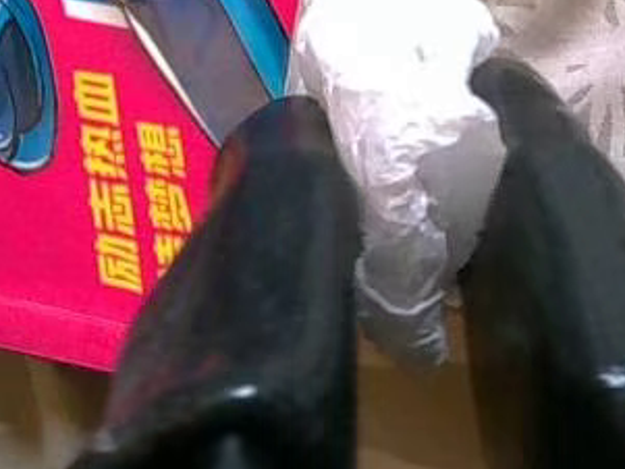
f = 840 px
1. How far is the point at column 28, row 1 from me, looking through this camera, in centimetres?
11.9
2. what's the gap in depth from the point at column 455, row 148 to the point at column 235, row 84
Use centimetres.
3.4
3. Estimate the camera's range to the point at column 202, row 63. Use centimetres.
11.3
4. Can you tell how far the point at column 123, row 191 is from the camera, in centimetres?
11.8
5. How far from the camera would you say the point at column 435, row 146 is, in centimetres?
7.6
